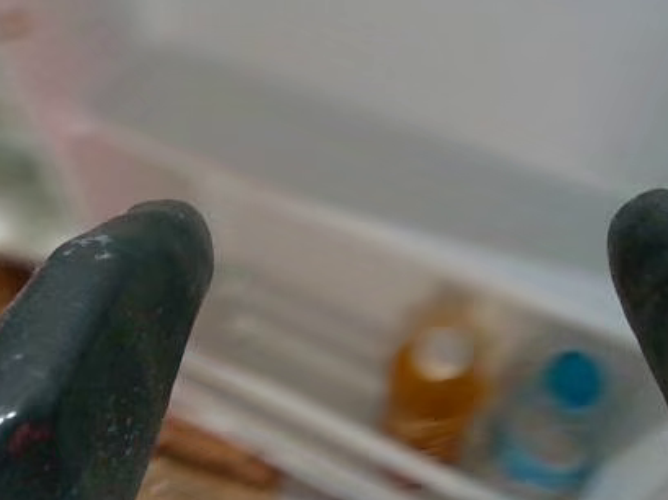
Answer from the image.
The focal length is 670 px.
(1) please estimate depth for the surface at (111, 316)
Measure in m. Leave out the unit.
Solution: 0.069
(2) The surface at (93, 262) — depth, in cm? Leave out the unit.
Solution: 7.4
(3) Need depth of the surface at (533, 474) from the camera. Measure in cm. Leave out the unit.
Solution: 44.5
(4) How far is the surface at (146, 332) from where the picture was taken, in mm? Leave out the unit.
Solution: 77
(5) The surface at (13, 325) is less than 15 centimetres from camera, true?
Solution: Yes
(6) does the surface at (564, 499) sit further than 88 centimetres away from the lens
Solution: No
